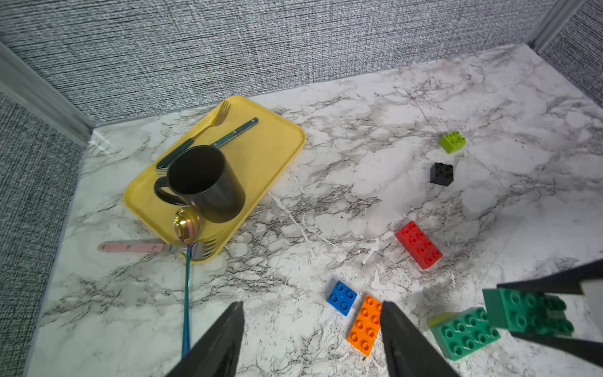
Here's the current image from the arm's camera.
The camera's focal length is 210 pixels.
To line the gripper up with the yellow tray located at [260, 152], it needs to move nine centimetres to the left.
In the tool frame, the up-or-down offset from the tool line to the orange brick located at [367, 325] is nineteen centimetres down.
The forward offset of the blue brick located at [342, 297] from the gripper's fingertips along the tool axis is thirteen centimetres.
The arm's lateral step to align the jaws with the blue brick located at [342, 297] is five centimetres to the right.
